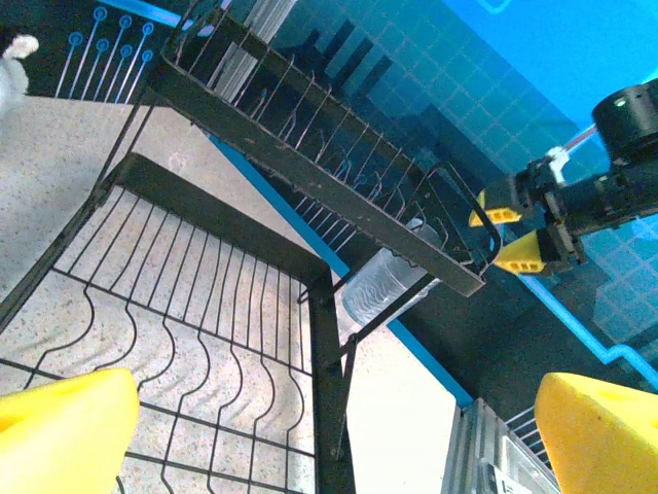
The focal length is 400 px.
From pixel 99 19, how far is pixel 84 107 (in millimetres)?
119

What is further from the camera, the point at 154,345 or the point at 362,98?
the point at 362,98

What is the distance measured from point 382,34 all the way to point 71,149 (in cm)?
47.5

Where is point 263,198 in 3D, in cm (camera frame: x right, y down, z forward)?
(-11.4, -8.5, 70.3)

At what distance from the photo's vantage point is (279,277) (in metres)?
0.57

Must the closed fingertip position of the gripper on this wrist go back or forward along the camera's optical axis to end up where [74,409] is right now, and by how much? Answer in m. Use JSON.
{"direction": "back", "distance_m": 0.020}

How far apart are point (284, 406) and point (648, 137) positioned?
44.8 centimetres

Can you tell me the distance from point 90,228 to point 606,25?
2.218ft

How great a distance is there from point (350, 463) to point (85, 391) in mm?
315

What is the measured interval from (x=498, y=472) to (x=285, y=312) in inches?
15.16

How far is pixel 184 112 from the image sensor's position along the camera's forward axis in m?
0.21

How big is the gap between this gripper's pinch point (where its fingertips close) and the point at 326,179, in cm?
16.1

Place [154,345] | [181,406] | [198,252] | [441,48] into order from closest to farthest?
[181,406]
[154,345]
[198,252]
[441,48]

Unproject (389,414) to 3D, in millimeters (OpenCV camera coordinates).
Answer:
(79, 220, 523)

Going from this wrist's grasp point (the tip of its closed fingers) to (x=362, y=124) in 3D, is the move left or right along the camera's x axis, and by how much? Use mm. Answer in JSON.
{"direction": "right", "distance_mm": 34}

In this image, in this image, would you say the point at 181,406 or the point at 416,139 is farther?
the point at 416,139

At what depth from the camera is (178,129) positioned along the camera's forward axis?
0.67 meters

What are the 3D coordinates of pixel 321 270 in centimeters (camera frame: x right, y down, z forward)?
(-1.0, 3.2, 54.1)

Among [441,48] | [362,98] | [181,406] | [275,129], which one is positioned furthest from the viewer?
[275,129]

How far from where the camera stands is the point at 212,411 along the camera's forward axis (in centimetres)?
36.5

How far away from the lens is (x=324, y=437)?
0.37m

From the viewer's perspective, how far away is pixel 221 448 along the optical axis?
1.134 feet

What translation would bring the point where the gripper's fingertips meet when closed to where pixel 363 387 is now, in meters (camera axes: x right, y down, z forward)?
(0.044, 0.152, 0.435)

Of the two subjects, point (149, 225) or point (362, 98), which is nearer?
point (149, 225)

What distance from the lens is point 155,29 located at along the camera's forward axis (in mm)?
560

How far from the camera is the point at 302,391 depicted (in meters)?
0.45

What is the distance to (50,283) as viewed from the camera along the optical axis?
347 mm
